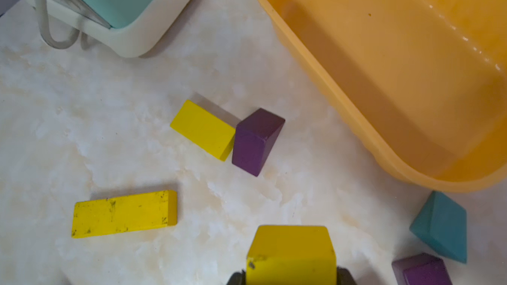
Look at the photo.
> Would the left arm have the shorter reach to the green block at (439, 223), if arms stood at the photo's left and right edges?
No
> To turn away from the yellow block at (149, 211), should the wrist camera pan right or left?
Right
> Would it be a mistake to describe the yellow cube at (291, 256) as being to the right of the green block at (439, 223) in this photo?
Yes
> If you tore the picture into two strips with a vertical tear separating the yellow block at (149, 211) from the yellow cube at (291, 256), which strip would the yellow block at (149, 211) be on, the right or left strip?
Left
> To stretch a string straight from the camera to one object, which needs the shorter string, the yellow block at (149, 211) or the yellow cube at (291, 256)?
The yellow cube
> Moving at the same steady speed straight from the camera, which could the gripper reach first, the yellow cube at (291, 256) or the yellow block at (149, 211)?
The yellow cube
